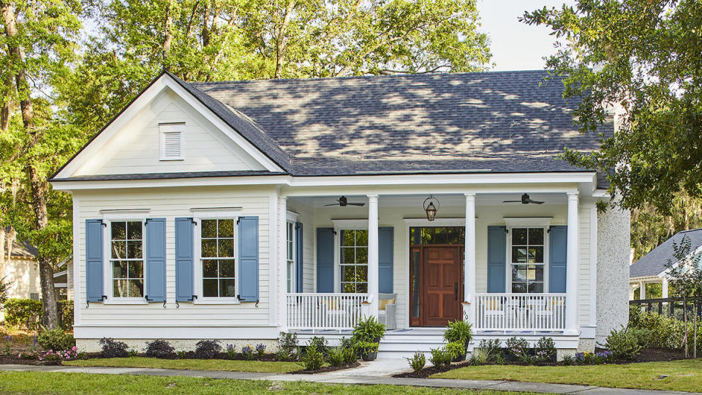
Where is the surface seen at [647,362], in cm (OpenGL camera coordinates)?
(553, -308, -1405)

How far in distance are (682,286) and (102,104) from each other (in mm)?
19090

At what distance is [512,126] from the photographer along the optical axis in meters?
17.2

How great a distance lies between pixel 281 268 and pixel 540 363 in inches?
213

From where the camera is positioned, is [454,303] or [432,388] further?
[454,303]

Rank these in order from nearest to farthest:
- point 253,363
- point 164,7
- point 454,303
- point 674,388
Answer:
point 674,388 < point 253,363 < point 454,303 < point 164,7

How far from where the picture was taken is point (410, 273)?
17.6 m

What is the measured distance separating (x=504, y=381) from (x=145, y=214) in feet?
27.6

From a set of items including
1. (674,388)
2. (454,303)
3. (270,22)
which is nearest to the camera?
(674,388)

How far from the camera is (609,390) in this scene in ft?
34.0

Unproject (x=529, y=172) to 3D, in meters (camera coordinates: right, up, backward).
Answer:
(3.43, 0.48, -14.44)

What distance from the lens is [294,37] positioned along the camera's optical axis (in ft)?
103

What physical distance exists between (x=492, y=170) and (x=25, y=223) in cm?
1358

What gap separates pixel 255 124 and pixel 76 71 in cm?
905

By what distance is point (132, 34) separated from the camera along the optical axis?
83.3ft

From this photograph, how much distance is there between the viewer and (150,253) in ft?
51.5

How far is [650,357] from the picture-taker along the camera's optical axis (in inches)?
592

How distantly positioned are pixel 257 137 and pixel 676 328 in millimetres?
10151

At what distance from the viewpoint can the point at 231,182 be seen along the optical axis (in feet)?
49.9

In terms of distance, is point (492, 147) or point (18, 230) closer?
point (492, 147)

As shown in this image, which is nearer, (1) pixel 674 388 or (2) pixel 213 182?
(1) pixel 674 388

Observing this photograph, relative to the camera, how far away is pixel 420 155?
16.4 meters

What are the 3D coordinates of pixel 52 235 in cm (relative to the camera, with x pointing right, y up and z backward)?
(-834, -105, -2102)
